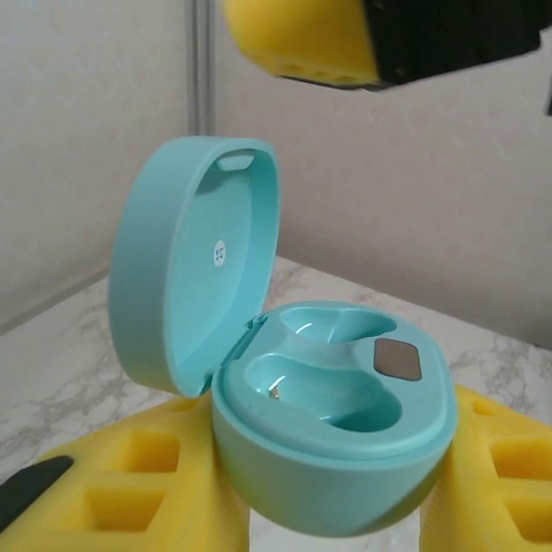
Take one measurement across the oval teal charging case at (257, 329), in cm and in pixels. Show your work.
Actual size ~ 6.1 cm
Endpoints: (135, 184), (410, 511)
Apparent size = sqrt((410 - 135)**2 + (511 - 184)**2) = 427 px
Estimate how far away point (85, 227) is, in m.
0.65
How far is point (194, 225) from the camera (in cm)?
8.0
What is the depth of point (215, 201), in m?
0.09
